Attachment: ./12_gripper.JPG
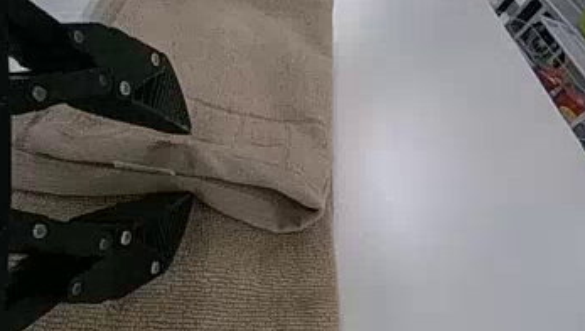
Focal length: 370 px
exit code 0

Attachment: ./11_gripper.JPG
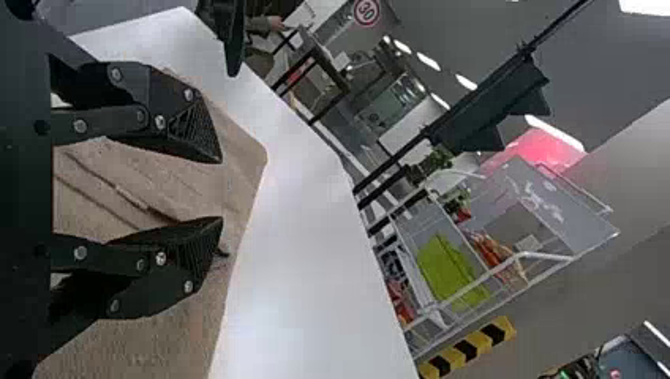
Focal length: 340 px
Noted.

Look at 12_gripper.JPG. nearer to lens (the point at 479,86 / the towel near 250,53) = the towel near 250,53
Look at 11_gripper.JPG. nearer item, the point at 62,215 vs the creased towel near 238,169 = the point at 62,215
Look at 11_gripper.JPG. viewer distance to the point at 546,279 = 76.6 inches
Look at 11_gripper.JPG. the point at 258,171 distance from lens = 18.0 inches
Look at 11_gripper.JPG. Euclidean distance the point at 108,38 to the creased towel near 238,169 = 9.4 inches
